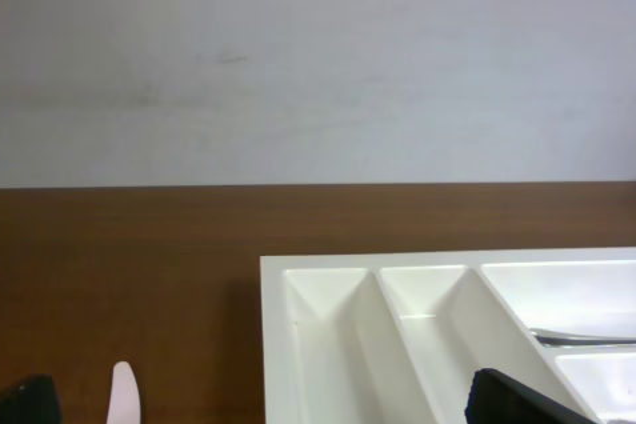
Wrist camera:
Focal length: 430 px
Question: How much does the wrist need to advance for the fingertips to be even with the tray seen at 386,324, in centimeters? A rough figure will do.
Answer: 19 cm

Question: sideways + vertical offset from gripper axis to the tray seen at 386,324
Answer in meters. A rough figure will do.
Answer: right 0.09 m, down 0.12 m

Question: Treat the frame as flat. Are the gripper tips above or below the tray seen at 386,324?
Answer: below

